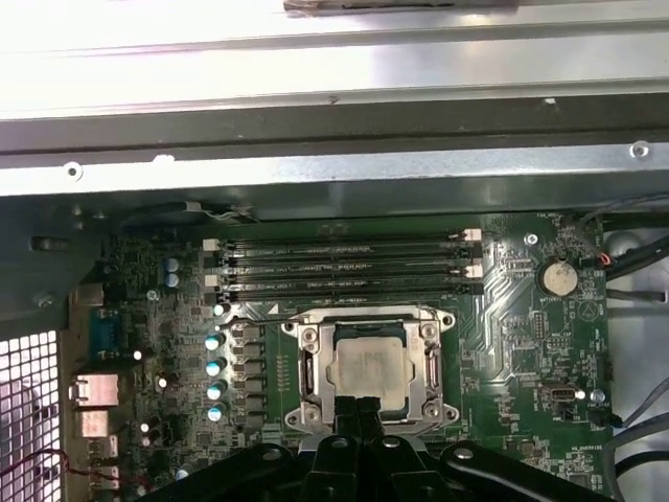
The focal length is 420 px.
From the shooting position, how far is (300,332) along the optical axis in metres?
0.243

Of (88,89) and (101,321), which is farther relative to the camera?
(88,89)

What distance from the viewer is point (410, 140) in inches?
3.94

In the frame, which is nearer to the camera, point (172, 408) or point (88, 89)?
point (172, 408)

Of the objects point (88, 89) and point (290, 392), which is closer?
point (290, 392)

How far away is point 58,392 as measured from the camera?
213mm

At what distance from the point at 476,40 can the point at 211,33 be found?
178 millimetres

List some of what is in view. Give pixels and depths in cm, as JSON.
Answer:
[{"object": "coin battery", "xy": [558, 276], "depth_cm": 24.0}, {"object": "cpu cover", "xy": [309, 368], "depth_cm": 24.2}]

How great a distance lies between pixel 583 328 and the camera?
24.5 cm

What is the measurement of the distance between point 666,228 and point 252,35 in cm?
29.6

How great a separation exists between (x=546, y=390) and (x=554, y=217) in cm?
10.2

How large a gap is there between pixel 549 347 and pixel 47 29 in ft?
1.265

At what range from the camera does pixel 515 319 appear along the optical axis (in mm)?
246

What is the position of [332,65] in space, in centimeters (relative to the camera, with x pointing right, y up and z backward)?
(0.1, 12.8, -27.7)

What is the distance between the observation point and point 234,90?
0.278m

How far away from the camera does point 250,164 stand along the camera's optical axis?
100 millimetres

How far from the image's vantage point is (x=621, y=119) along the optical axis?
98mm

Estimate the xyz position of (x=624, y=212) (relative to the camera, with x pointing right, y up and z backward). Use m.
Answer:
(0.184, 0.027, -0.258)
